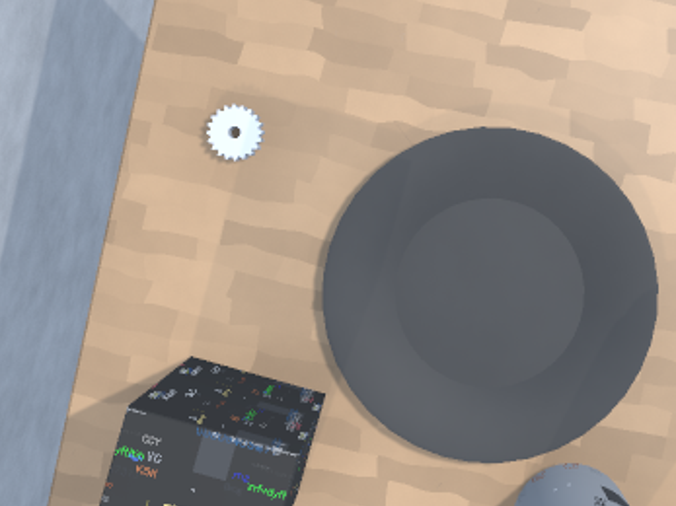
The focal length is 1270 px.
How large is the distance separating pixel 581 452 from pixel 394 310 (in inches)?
5.85

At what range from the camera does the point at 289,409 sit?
2.406 feet

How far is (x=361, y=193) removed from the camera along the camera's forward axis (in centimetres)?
78.3

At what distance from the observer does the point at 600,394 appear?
783 millimetres

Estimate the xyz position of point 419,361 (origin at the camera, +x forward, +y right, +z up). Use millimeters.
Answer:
(799, 51, -68)

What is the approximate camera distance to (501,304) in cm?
79.4

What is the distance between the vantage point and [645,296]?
2.548 feet

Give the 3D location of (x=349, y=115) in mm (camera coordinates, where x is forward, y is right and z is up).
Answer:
(797, 7, 86)

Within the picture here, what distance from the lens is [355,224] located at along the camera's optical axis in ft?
2.58

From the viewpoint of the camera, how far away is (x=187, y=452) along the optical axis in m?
0.64

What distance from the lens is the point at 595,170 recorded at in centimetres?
77.3

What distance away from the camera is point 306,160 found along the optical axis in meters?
0.80

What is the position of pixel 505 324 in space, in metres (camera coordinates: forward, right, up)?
(0.794, 0.105, -0.045)
